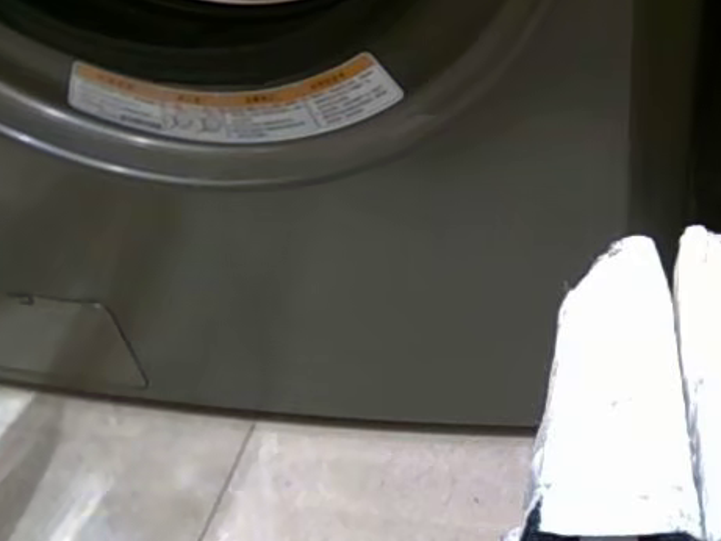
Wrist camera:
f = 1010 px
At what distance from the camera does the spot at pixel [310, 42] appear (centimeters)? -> 70.7 cm
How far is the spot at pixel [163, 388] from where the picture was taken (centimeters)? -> 96.0 cm
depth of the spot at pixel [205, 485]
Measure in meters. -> 0.927 m
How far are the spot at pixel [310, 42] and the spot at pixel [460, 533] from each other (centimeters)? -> 41.0 cm
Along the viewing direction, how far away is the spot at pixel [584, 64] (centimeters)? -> 62.2 cm
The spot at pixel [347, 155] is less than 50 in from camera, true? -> yes
